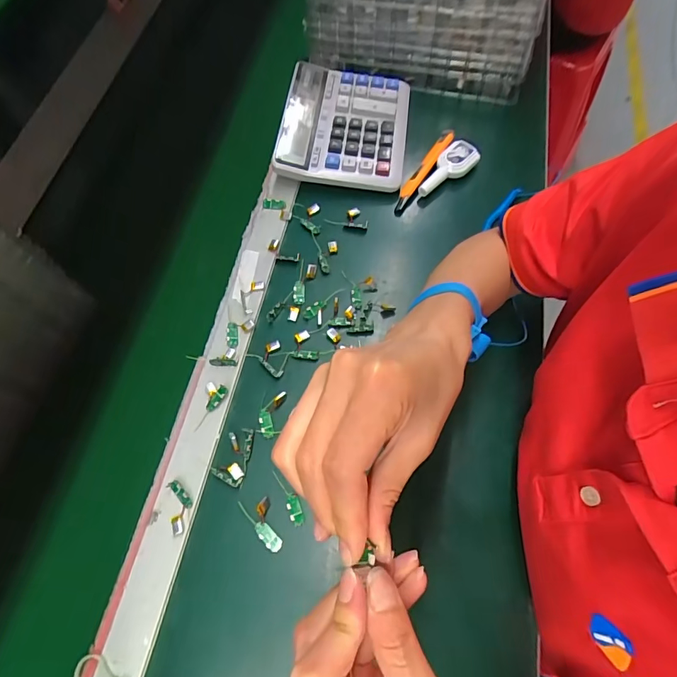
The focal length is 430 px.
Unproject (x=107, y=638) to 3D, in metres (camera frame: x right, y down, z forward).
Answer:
(-0.191, 0.248, 0.357)

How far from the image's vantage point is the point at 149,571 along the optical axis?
1.234 ft

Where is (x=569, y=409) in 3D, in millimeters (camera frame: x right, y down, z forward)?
(160, 49, 298)

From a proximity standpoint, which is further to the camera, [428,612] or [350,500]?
[428,612]

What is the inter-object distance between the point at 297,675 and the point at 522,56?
64.0 cm

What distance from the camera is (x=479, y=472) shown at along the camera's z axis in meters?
0.391

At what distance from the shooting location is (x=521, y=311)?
0.432 m

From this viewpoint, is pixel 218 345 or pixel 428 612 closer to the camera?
pixel 428 612

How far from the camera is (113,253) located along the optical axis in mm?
1061

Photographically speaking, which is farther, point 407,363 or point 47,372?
point 47,372

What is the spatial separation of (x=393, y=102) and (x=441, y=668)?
61.0 centimetres

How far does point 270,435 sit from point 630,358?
0.972ft

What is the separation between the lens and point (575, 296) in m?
0.330

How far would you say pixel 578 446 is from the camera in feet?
0.936

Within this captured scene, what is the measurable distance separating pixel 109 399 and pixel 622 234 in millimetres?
646

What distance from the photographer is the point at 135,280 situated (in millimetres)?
1143

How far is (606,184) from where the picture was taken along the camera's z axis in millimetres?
292

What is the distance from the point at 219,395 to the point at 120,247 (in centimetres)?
80.9

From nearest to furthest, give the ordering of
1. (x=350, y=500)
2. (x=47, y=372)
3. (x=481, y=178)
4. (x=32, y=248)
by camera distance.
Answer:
1. (x=350, y=500)
2. (x=32, y=248)
3. (x=47, y=372)
4. (x=481, y=178)

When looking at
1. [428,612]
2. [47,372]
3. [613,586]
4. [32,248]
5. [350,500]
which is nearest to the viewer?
[350,500]

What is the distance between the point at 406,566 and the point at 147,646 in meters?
0.278

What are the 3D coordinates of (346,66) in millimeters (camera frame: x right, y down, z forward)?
(11, -373, 593)

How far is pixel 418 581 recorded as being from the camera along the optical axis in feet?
0.684
